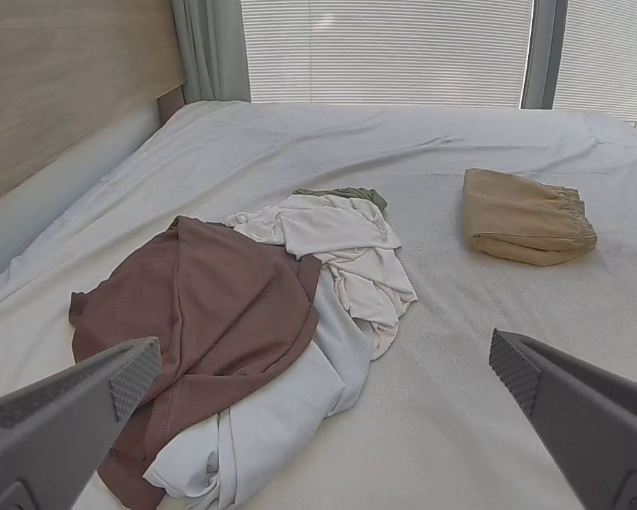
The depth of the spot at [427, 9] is 121 cm.
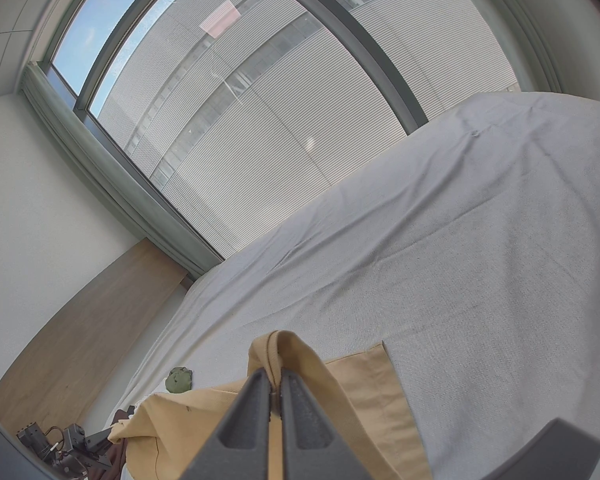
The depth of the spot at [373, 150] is 101 cm.
